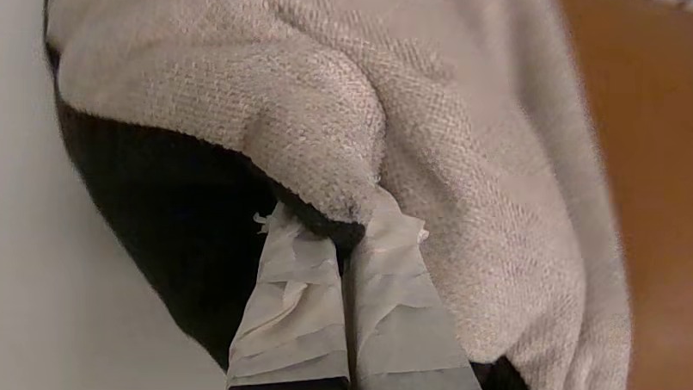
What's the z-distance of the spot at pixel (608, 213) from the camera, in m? 0.218 m
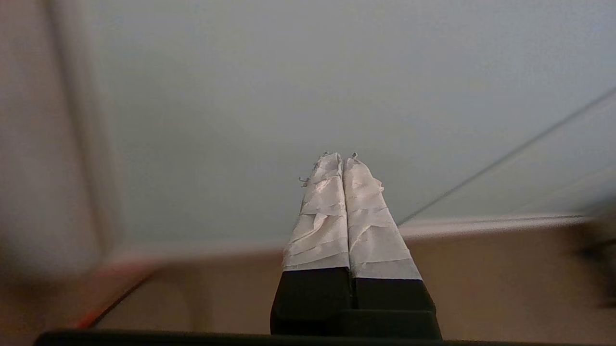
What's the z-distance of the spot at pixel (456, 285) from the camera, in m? 1.287 m
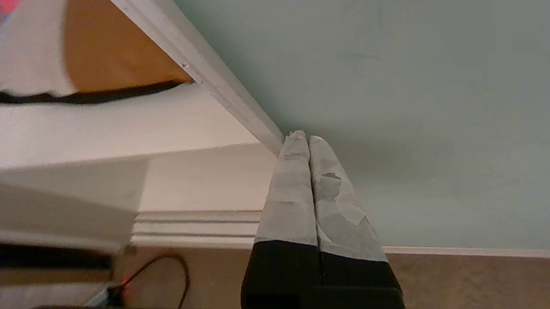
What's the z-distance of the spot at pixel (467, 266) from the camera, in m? 0.712 m
